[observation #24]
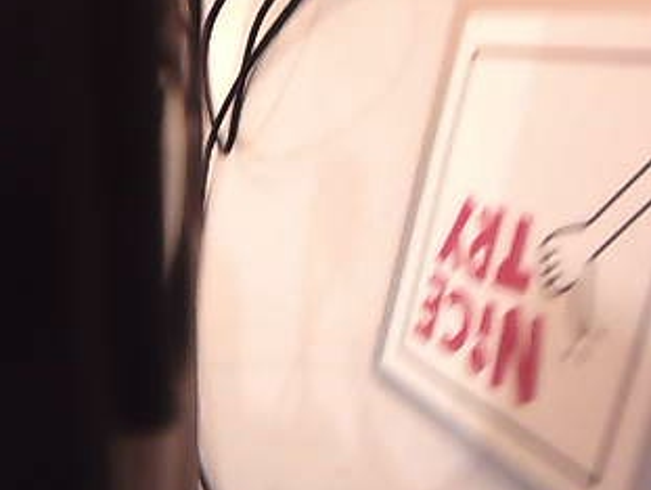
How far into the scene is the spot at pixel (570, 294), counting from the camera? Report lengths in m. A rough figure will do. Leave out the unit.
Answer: 0.19
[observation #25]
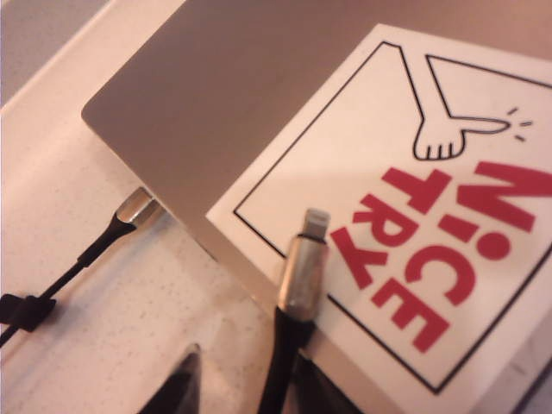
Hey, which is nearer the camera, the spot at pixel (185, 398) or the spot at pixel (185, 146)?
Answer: spot at pixel (185, 398)
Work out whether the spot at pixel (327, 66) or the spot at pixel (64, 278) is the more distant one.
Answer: spot at pixel (64, 278)
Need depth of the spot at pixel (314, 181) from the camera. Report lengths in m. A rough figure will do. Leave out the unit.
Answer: 0.12
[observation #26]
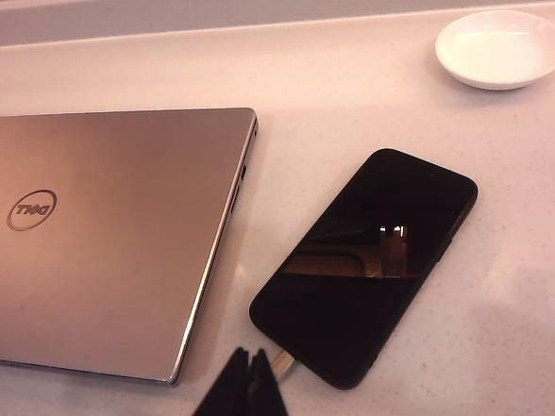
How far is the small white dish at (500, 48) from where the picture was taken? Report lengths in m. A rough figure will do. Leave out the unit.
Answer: 0.37
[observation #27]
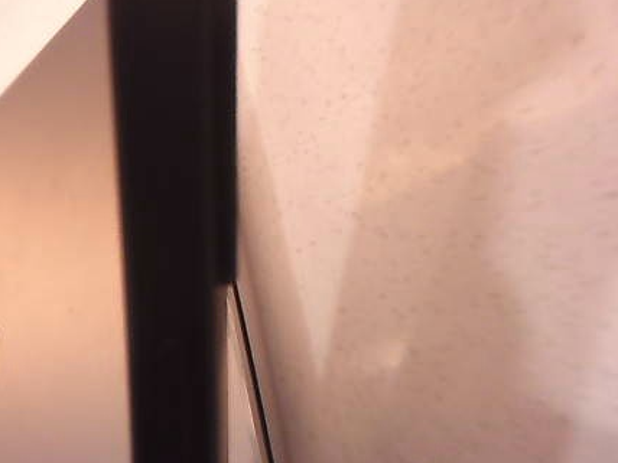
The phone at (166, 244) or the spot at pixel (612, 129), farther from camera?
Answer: spot at pixel (612, 129)
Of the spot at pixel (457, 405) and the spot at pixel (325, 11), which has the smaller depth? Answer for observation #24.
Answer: spot at pixel (457, 405)
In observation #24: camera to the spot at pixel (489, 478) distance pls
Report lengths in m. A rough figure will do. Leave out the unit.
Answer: 0.24
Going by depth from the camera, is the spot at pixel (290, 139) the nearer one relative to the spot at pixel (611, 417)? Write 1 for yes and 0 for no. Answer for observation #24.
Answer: 0
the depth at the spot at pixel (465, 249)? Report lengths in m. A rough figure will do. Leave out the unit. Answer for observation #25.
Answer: 0.09
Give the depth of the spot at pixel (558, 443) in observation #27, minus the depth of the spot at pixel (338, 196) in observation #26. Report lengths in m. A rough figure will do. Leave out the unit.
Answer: -0.15
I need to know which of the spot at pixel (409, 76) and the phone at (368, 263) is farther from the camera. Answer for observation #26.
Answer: spot at pixel (409, 76)
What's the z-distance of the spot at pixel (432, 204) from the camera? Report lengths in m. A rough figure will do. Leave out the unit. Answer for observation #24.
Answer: 0.24
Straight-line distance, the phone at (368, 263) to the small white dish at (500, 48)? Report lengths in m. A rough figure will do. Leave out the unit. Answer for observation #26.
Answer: 0.25
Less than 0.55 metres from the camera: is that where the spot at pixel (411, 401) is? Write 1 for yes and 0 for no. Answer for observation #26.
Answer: 1
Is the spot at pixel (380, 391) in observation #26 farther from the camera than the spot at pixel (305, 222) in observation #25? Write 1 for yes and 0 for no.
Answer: 1
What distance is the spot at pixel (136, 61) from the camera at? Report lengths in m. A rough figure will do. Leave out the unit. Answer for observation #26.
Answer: 0.49
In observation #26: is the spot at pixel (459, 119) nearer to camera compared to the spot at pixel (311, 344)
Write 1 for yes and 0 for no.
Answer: 0
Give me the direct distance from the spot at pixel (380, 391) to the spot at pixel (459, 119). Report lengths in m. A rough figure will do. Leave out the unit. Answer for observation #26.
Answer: 0.22
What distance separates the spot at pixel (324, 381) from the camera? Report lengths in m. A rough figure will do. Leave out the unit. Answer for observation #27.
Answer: 0.19
